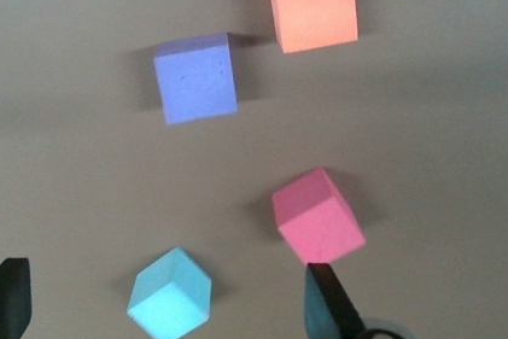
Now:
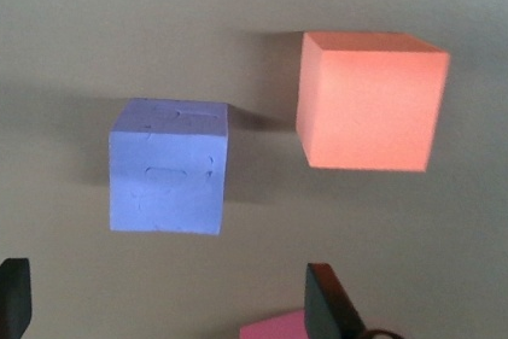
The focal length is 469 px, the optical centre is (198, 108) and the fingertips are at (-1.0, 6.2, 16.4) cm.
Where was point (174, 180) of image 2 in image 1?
[200, 81]
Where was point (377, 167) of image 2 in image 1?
[327, 43]
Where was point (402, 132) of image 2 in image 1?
[337, 16]
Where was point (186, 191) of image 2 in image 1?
[210, 87]
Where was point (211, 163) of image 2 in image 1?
[221, 65]
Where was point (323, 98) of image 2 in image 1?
[282, 6]
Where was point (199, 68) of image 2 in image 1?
[203, 12]
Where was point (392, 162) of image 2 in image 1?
[337, 38]
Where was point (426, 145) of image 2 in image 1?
[355, 22]
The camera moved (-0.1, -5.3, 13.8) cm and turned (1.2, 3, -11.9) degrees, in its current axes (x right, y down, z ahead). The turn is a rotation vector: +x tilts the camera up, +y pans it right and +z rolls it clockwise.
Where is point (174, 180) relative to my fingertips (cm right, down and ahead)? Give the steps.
In image 1: (200, 81)
Lens distortion: small
With the camera's turn undone = (200, 81) rotated by (-1.2, -3, 11.9) degrees = (180, 89)
Shift in y = 89 - 180 = -91 px
Pixels from centre = 89 - 108 = -19 px
Depth = (focal length * move down - pixels from centre * move ahead) / shift = (469 * (-5.3) - (-19) * 13.8) / (-91) = (-2485.7 - (-262.2)) / (-91) = -2223.5 / (-91) = 24.4 cm
Right of the camera = (x - centre x) * depth / focal length = (174 - 198) * 24.4 / 469 = -1.2 cm
Down from the camera = (y - centre y) * depth / focal length = (180 - 108) * 24.4 / 469 = 3.7 cm
From the fingertips = (right, down, depth) - fingertips = (-1.2, 3.7, 24.4) - (-1.0, 6.2, 16.4) = (-0.2, -2.5, 8.0) cm
Between the fingers? no
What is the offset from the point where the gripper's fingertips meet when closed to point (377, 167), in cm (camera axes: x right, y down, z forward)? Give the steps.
In image 1: (327, 43)
Lens distortion: small
With the camera's turn undone = (327, 43) rotated by (-1.2, -3, 11.9) degrees = (310, 79)
Shift in y = 79 - 167 = -88 px
Pixels from centre = 79 - 108 = -29 px
Depth = (focal length * move down - pixels from centre * move ahead) / shift = (469 * (-5.3) - (-29) * 13.8) / (-88) = (-2485.7 - (-400.2)) / (-88) = -2085.5 / (-88) = 23.7 cm
Right of the camera = (x - centre x) * depth / focal length = (377 - 198) * 23.7 / 469 = 9.0 cm
Down from the camera = (y - centre y) * depth / focal length = (167 - 108) * 23.7 / 469 = 3.0 cm
From the fingertips = (right, down, depth) - fingertips = (9.0, 3.0, 23.7) - (-1.0, 6.2, 16.4) = (10.0, -3.2, 7.3) cm
Between the fingers? no
